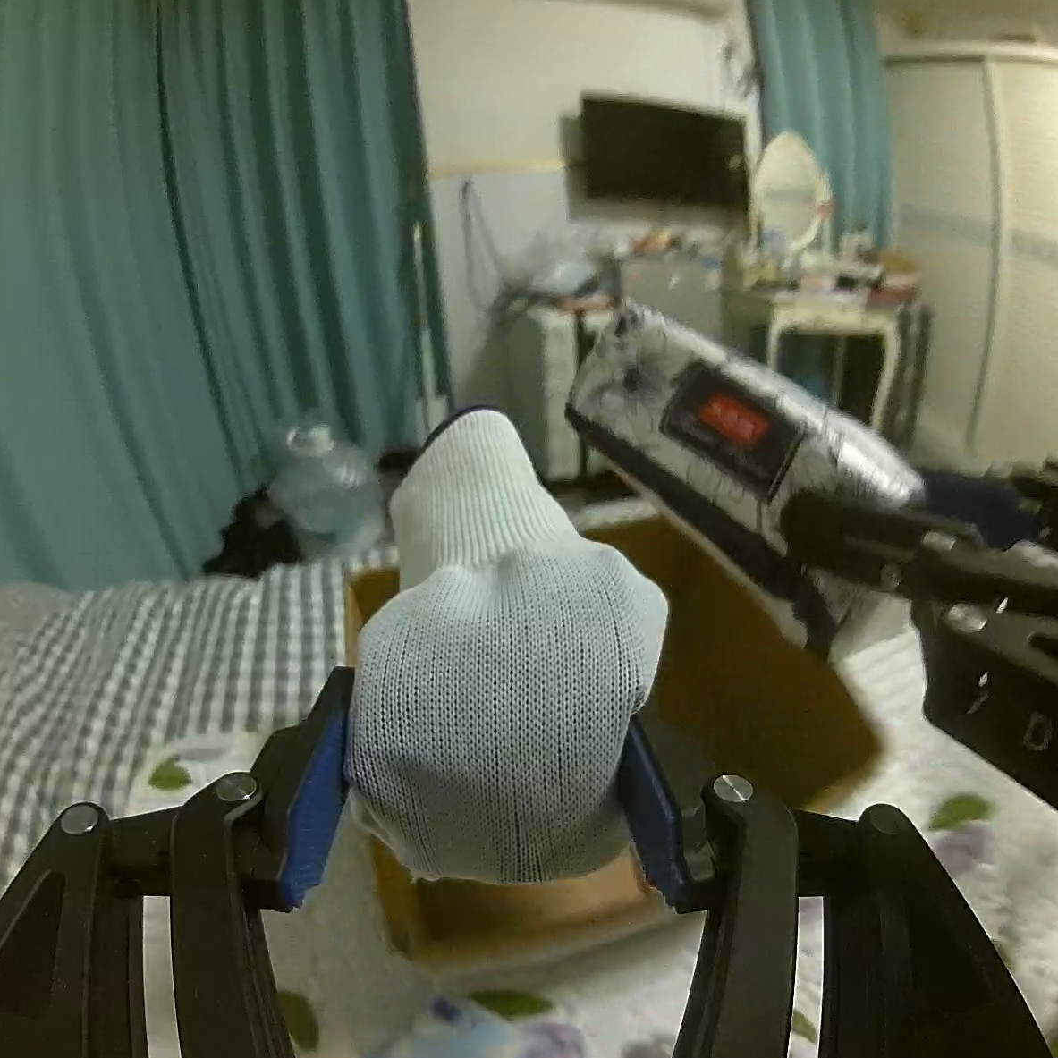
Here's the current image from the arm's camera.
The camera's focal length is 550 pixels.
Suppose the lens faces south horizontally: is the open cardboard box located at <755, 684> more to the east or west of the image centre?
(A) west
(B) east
(A) west
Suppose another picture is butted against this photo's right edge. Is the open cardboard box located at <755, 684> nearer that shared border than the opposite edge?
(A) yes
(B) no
(A) yes
